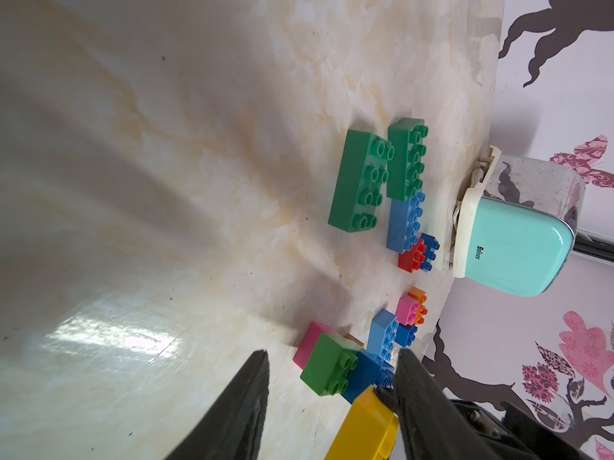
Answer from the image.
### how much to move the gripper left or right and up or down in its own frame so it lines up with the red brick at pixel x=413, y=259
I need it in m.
In the gripper's frame, pointing the fingers straight at the red brick at pixel x=413, y=259 calls for a shift of 0.105 m to the right and 0.096 m down.

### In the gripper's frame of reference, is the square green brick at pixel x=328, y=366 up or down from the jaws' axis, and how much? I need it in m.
The gripper should go 0.068 m down.

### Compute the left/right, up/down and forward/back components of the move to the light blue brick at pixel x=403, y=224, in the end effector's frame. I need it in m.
Move the gripper 0.076 m to the right, 0.032 m down and 0.169 m forward.

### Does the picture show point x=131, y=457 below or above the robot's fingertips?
In the picture, point x=131, y=457 is below the robot's fingertips.

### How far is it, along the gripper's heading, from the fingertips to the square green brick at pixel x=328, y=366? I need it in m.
About 0.048 m, forward only.

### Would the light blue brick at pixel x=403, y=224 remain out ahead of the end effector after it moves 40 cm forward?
No

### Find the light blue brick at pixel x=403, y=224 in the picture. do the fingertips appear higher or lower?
In the picture, the fingertips appear lower than the light blue brick at pixel x=403, y=224.

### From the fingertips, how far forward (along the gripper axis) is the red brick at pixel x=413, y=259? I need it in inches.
8.0 in.

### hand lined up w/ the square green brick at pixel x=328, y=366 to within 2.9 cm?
No

